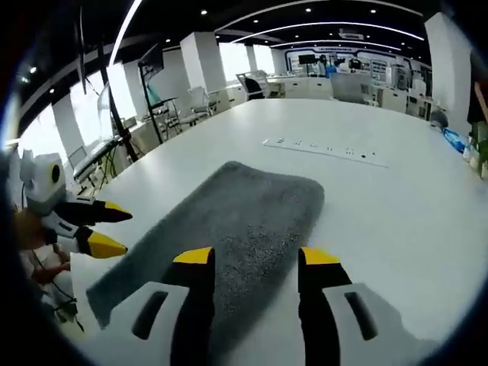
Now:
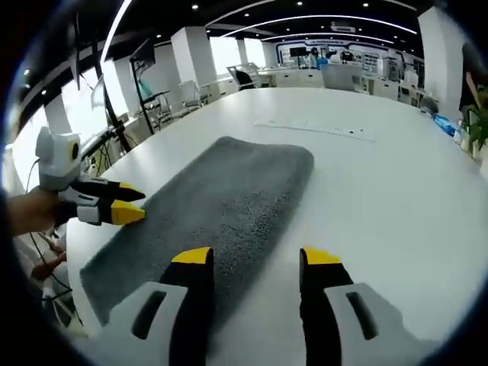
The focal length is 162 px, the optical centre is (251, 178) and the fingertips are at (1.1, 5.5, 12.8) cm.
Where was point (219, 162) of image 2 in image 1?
[226, 191]
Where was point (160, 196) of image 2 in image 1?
[166, 225]
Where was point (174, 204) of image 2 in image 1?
[180, 235]
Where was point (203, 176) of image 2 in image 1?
[210, 207]
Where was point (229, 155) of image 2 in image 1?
[236, 184]
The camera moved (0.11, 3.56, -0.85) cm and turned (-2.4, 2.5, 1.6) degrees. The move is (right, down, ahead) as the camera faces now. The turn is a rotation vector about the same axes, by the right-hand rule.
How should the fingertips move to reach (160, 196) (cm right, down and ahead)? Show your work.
In image 1: (166, 225)
Lens distortion: too large to triangulate
Depth by eye ~ 19.6 cm
Right of the camera ~ -12.5 cm
Down from the camera ~ 2.5 cm
Offset = (right, down, depth) - fingertips = (-12.5, 2.5, 19.6) - (1.1, 5.5, 12.8) = (-13.6, -3.0, 6.8) cm
If I closed now, would that point be between the fingertips? no
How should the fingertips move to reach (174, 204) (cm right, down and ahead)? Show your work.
In image 1: (180, 235)
Lens distortion: too large to triangulate
Depth by eye ~ 18.2 cm
Right of the camera ~ -9.6 cm
Down from the camera ~ 3.3 cm
Offset = (right, down, depth) - fingertips = (-9.6, 3.3, 18.2) - (1.1, 5.5, 12.8) = (-10.7, -2.2, 5.4) cm
If I closed now, would that point be between the fingertips? no
